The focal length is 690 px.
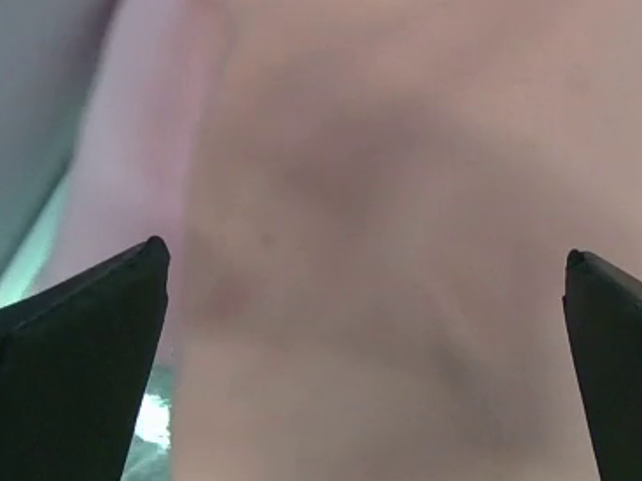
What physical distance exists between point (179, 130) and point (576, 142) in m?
0.14

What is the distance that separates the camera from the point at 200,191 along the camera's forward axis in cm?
22.0

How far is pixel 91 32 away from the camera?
235 millimetres

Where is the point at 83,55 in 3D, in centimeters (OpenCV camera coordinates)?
(-8.1, -6.3, 23.8)

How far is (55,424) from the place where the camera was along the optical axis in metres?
0.11

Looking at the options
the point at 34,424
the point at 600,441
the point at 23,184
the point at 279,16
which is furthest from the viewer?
the point at 23,184

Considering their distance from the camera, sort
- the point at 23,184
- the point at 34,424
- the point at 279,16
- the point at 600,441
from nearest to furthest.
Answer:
1. the point at 34,424
2. the point at 600,441
3. the point at 279,16
4. the point at 23,184

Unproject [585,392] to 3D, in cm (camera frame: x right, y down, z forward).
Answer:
(5.2, 3.0, 13.2)

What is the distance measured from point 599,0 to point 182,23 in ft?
0.48

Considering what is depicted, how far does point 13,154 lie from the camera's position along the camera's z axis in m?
0.23

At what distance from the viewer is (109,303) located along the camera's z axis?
125 millimetres

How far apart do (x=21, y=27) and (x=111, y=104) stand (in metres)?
0.04

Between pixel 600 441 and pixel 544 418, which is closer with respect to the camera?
pixel 600 441

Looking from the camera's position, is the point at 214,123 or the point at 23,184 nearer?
the point at 214,123

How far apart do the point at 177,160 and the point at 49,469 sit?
0.14 m

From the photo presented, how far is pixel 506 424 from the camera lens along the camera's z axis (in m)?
0.23

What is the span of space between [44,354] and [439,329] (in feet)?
0.48

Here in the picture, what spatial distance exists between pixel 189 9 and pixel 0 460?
17.5 cm

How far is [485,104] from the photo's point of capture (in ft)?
0.74

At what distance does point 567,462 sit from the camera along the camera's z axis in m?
0.23

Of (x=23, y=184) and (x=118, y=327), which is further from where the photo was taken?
(x=23, y=184)

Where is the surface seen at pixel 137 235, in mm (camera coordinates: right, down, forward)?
(-61, -2, 239)

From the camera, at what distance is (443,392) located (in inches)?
8.90
